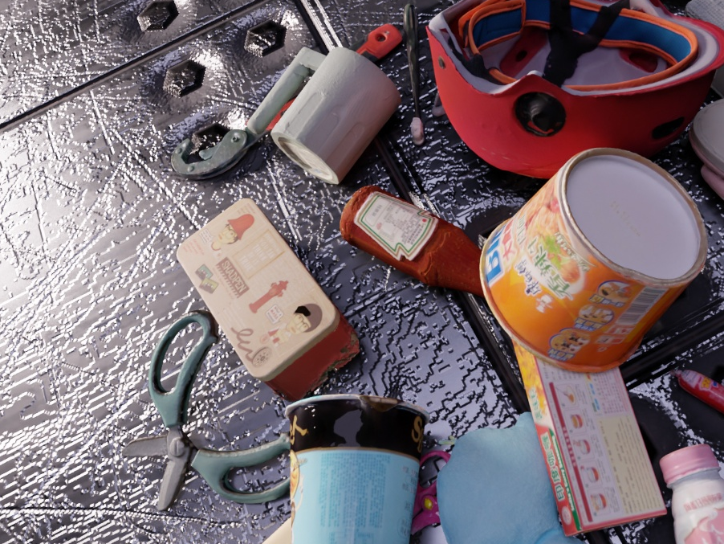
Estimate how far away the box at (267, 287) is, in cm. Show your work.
Opposite edges: (204, 225), (323, 380)
Physical size across the line of sight ≈ 17.1 cm
Size in the image = √((323 − 204)² + (380 − 225)²) = 195 px
Focal length ≈ 740 px
Distance = focal length × physical size ÷ size in the image = 740 × 17.1 ÷ 195 = 64.9 cm
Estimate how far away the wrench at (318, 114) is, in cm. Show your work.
Opposite edges: (188, 178), (390, 24)
Physical size across the line of sight ≈ 26.4 cm
Size in the image = √((390 − 188)² + (178 − 24)²) = 254 px
Distance = focal length × physical size ÷ size in the image = 740 × 26.4 ÷ 254 = 76.9 cm
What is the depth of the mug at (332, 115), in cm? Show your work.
Opposite edges: (365, 57), (290, 158)
Physical size across the line of sight ≈ 12.2 cm
Size in the image = √((365 − 290)² + (158 − 57)²) = 126 px
Distance = focal length × physical size ÷ size in the image = 740 × 12.2 ÷ 126 = 71.7 cm
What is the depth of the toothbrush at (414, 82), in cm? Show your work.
Opposite edges: (408, 3), (418, 145)
Physical size across the line of sight ≈ 14.6 cm
Size in the image = √((418 − 408)² + (145 − 3)²) = 142 px
Distance = focal length × physical size ÷ size in the image = 740 × 14.6 ÷ 142 = 76.1 cm
